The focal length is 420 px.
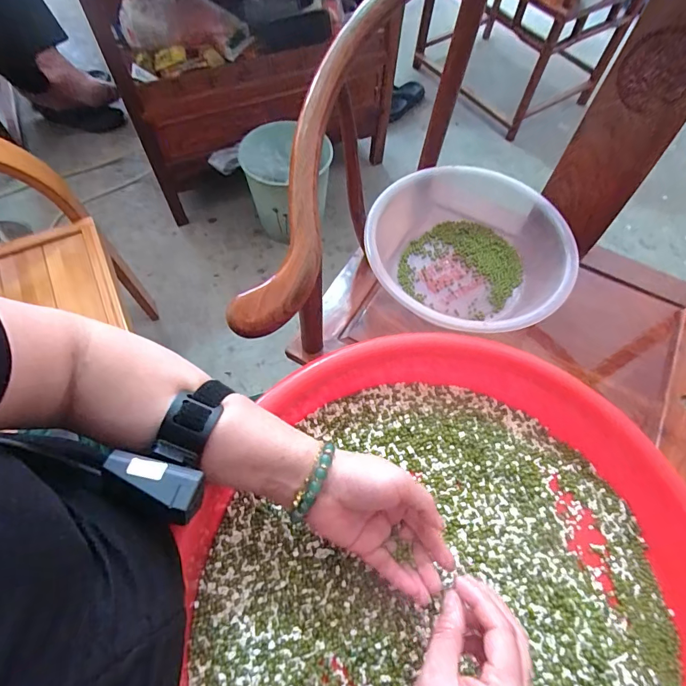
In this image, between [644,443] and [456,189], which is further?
[456,189]

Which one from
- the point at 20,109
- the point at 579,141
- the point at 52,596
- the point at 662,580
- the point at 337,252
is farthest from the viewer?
the point at 20,109

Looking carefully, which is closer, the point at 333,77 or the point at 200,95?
the point at 333,77

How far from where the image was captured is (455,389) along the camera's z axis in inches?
19.58

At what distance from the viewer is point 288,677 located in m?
0.348

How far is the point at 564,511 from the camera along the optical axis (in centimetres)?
45.4

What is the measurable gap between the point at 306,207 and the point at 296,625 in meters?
0.387

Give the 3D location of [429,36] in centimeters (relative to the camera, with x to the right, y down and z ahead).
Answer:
(30.4, -107.6, 146.9)

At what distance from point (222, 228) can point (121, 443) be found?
1044 millimetres

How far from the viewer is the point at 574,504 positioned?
46.0 centimetres

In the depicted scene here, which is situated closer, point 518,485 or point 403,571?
point 403,571

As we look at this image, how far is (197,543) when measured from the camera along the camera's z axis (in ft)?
1.255

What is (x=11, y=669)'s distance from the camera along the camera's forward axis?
6.65 inches

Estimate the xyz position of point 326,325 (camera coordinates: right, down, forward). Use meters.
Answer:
(-0.025, -0.028, 0.654)

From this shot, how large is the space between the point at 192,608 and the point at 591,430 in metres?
0.446

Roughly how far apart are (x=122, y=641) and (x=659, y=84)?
79.4 centimetres

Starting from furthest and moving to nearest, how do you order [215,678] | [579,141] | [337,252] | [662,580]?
1. [337,252]
2. [579,141]
3. [662,580]
4. [215,678]

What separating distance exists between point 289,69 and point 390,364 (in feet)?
2.756

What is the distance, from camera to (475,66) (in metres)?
1.442

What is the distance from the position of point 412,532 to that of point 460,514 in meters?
0.078

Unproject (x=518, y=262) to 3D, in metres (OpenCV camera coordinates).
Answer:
(0.289, -0.132, 0.688)

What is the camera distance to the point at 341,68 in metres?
0.446

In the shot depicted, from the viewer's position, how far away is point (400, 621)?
1.239ft
